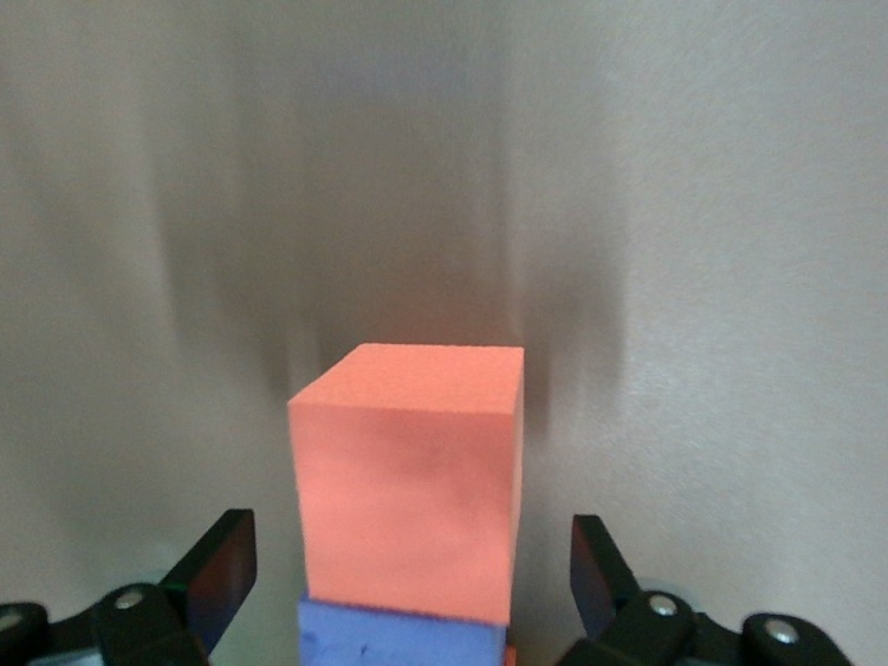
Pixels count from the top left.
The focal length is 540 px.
Operator: In the hand cam, gripper up or down to aim squarely at the orange block near (x=408, y=433)?
Robot: up
Operator: How far away from the viewer does the orange block near (x=408, y=433) sit, in mm?
Robot: 127
